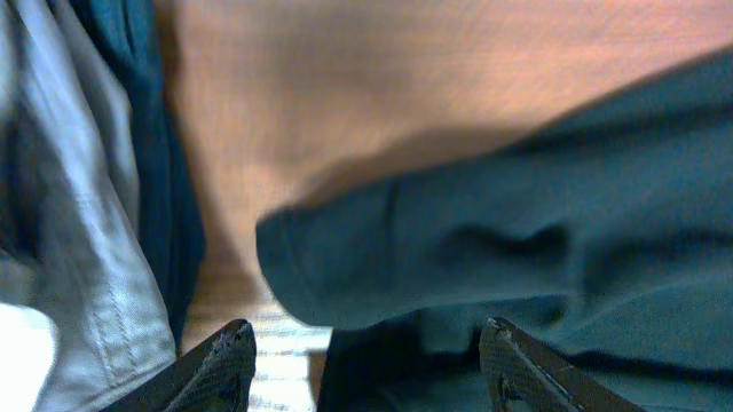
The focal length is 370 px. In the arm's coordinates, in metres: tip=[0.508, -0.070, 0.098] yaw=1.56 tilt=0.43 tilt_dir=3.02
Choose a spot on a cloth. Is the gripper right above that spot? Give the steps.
Cloth: pixel (561, 235)
Where the gripper would land: (357, 270)
Offset right in the picture ≈ 0.109 m
Offset up in the picture ≈ 0.017 m
Picture right, in the arm's axes = (cos(yaw), sin(yaw)) = (cos(1.56), sin(1.56)) = (0.011, 1.000)
Picture up, in the arm's axes = (-sin(yaw), cos(yaw)) = (-1.000, 0.011)
Move = offset right * picture right + offset up * picture up = 0.109 * (0.011, 1.000) + 0.017 * (-1.000, 0.011) = (-0.016, 0.109) m
New position = tip + move = (0.508, -0.070) + (-0.016, 0.109) = (0.492, 0.039) m
Distance to move = sqrt((-0.016)^2 + 0.109^2) = 0.110 m
Lined up (within 0.02 m)? 0.110 >= 0.02, so no
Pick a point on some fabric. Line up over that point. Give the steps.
Fabric: pixel (95, 293)
Where the gripper would land: (357, 270)
Offset right in the picture ≈ -0.091 m
Offset up in the picture ≈ 0.002 m
Picture right, in the arm's axes = (cos(yaw), sin(yaw)) = (cos(1.56), sin(1.56)) = (0.011, 1.000)
Picture up, in the arm's axes = (-sin(yaw), cos(yaw)) = (-1.000, 0.011)
Move = offset right * picture right + offset up * picture up = -0.091 * (0.011, 1.000) + 0.002 * (-1.000, 0.011) = (-0.003, -0.091) m
New position = tip + move = (0.508, -0.070) + (-0.003, -0.091) = (0.505, -0.161) m
Distance to move = sqrt((-0.003)^2 + (-0.091)^2) = 0.091 m
Lined up to begin with (within 0.02 m)? 0.091 >= 0.02, so no
